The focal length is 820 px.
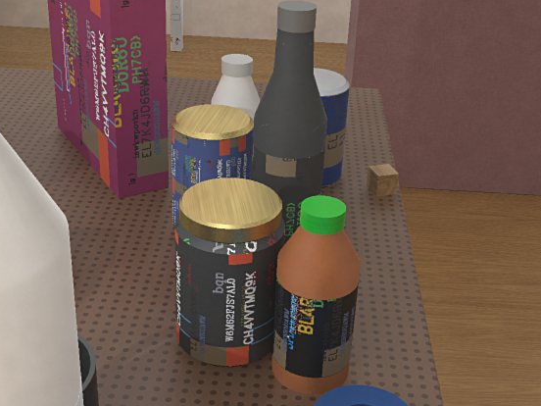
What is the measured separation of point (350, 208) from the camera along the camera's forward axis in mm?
827

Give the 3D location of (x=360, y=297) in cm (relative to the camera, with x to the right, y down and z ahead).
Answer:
(7.5, 7.9, 69.3)

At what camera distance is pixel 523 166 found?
8.252 ft

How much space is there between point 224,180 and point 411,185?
6.618 feet

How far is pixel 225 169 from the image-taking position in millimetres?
720

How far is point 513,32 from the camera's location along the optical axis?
2316mm

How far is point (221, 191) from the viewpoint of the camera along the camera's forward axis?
59.0cm

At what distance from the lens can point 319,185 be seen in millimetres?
689

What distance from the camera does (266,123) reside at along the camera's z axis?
0.65 meters

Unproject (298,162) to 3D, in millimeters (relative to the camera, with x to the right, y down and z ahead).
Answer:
(22, -33, 660)

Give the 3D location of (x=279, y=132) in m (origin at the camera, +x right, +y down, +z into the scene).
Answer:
(0.007, -0.055, 0.648)

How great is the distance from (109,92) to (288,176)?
0.22m

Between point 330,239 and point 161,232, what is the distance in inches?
10.55

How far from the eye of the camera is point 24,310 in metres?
0.30

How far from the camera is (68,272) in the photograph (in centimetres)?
32.2
